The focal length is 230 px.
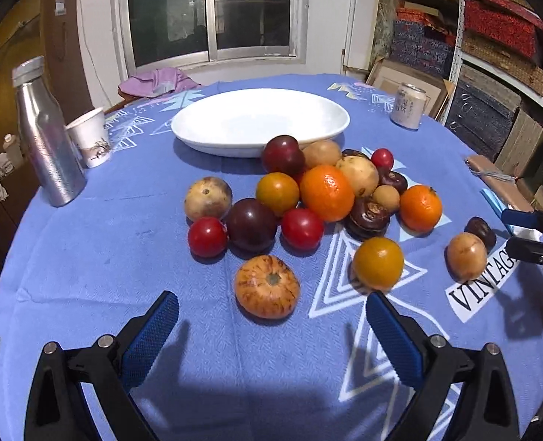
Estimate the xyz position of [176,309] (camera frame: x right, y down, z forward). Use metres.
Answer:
(-0.049, 0.045, 0.105)

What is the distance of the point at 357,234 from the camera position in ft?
0.625

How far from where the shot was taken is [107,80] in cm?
90.9

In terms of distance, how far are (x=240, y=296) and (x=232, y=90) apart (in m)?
0.513

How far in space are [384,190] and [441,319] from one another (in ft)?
0.421

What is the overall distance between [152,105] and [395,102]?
0.551 m

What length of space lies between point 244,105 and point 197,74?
1095 millimetres

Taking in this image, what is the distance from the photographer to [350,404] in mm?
95

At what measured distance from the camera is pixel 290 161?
0.193m

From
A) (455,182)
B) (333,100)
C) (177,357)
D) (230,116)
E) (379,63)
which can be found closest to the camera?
(177,357)

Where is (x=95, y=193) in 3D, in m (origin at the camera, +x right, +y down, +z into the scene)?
(-0.232, -0.038, 0.234)

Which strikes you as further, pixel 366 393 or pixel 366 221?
pixel 366 221

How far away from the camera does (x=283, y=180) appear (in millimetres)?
183

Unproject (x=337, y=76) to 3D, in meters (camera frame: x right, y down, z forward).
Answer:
(0.215, -0.475, 0.621)

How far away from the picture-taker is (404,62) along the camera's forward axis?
1100 mm

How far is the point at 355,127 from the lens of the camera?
0.354 metres

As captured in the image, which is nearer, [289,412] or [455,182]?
[289,412]

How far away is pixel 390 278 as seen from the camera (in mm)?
134

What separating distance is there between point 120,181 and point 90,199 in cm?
4.9

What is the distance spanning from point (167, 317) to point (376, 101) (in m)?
0.617

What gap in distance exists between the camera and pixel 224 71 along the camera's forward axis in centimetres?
116.7

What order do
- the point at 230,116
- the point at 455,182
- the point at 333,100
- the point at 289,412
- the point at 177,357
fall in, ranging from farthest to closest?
1. the point at 333,100
2. the point at 230,116
3. the point at 455,182
4. the point at 177,357
5. the point at 289,412

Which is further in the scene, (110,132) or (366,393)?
(110,132)
